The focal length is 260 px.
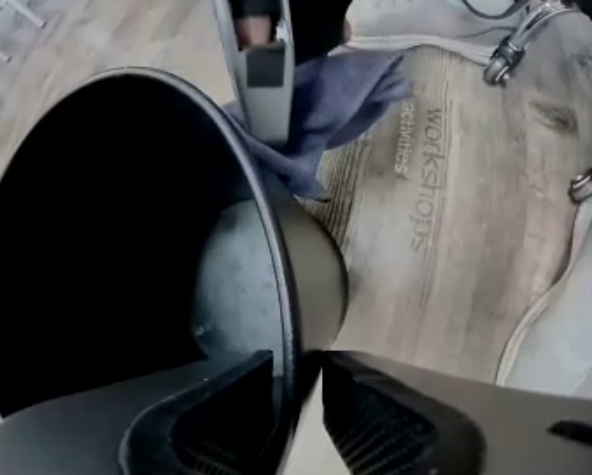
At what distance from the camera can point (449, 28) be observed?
26.3cm

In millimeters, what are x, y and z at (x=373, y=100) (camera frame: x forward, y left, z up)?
(171, -56, 98)

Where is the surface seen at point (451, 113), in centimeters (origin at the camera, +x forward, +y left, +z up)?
(29.8, -20.5, 16.3)

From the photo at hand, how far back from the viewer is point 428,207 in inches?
11.51

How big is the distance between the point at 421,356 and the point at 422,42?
0.418 meters

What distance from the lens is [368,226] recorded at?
0.307 meters

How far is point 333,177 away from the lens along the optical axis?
0.324 meters

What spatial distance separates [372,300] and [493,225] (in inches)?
6.70

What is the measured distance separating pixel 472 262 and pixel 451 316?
6.7 centimetres

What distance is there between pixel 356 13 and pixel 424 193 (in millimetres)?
284

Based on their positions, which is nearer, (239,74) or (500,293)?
(239,74)

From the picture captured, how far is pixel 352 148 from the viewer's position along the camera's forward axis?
1.061ft

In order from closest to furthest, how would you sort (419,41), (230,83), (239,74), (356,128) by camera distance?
1. (239,74)
2. (356,128)
3. (419,41)
4. (230,83)

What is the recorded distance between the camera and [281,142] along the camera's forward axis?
0.543 ft

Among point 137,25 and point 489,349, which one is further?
point 137,25

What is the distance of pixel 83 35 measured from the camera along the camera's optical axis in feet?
1.842

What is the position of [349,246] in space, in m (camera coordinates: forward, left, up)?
(0.309, -0.063, -0.011)

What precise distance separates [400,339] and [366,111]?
0.241 meters

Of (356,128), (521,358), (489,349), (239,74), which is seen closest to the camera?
(239,74)

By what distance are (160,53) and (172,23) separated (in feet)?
0.302

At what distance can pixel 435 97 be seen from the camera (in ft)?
1.003

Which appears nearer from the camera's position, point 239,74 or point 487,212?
point 239,74

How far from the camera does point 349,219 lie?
1.026 ft
